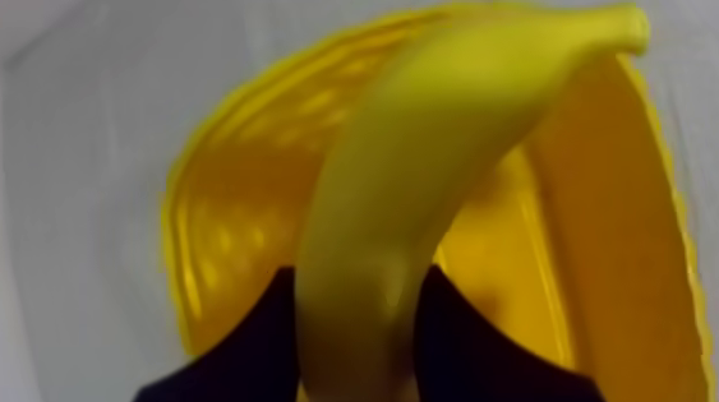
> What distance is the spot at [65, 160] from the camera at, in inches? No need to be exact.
15 inches.
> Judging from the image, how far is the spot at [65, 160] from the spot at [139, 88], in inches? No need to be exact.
4 inches.
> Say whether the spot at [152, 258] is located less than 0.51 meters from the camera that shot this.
Yes.
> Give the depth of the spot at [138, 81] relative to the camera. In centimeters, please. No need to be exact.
37 centimeters.
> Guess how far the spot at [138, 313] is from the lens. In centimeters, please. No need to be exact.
35 centimeters.
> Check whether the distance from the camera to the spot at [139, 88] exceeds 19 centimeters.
Yes.
